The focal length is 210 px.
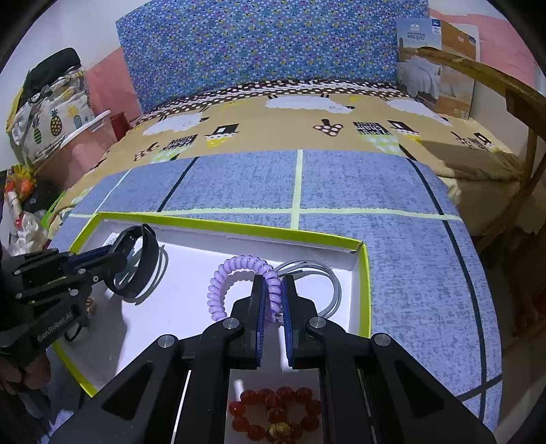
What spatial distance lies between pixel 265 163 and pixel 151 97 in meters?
1.349

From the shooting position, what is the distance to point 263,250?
15.1cm

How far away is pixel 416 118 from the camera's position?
22.35 inches

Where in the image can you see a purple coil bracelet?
(231,267)

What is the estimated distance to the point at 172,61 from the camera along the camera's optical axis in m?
0.859

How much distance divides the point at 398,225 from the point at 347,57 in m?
1.226

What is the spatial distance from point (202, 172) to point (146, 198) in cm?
8.5

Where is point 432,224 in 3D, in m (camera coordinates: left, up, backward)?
(-0.154, 0.004, -0.159)

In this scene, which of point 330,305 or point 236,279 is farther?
point 236,279

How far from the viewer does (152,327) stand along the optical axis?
0.127 metres

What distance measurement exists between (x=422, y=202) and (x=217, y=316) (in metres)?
0.220

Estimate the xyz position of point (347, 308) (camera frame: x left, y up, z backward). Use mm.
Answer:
(-49, -52, -124)

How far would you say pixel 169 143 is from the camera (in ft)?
1.827

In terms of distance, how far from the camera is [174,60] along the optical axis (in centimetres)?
85.6

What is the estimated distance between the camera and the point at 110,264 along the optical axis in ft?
0.432

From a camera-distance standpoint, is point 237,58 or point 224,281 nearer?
point 224,281

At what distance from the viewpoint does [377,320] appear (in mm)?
115

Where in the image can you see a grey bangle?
(329, 273)
